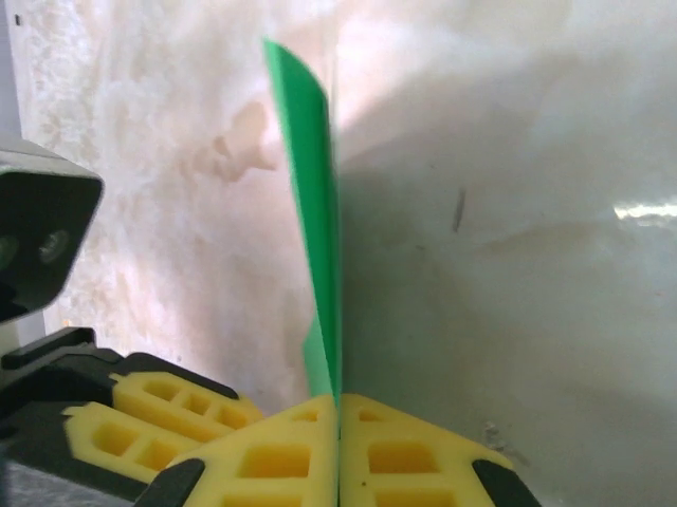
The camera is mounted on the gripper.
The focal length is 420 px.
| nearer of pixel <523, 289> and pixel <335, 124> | pixel <523, 289> |
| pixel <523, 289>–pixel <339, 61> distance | 3.1 inches |
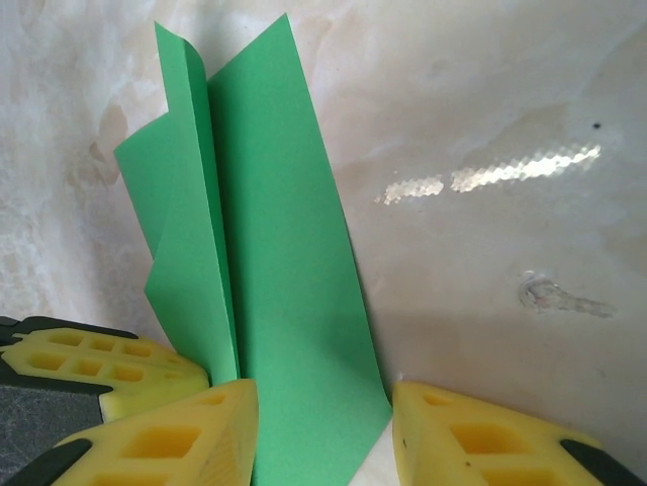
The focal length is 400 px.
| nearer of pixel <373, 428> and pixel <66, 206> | pixel <373, 428> |
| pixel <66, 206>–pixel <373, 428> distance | 7.6 inches |
